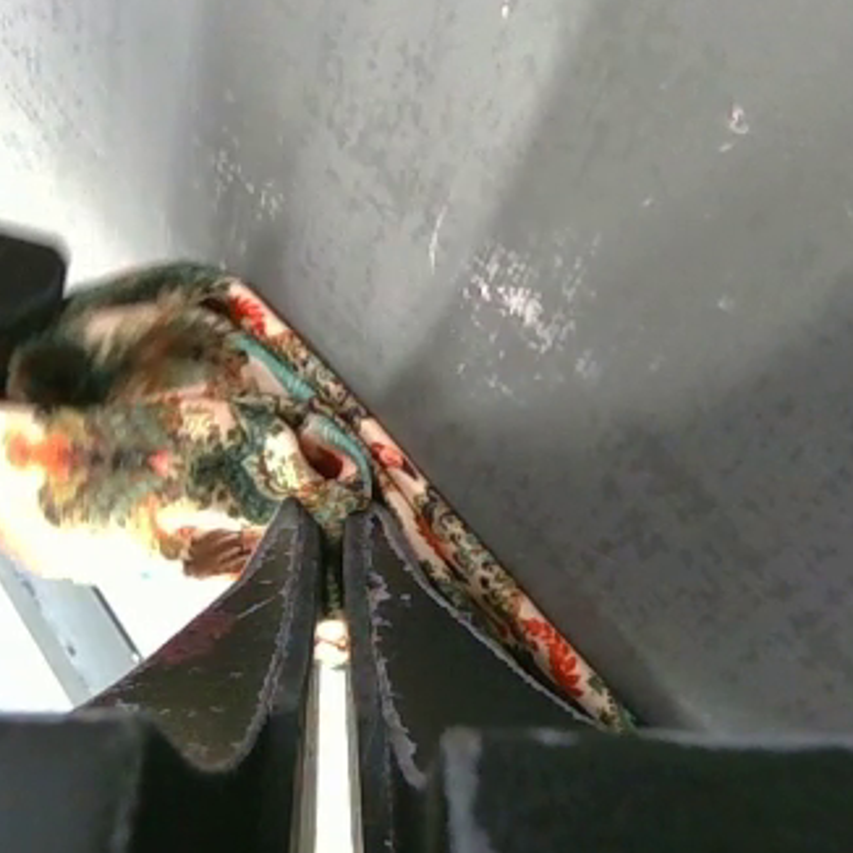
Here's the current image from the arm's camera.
How much further along its pointing direction must the tool tip go to reach the level of the fabric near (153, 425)?
Answer:
~0.2 inches
how much left or right till im lined up with the fabric
Answer:
left: 1.0 inches
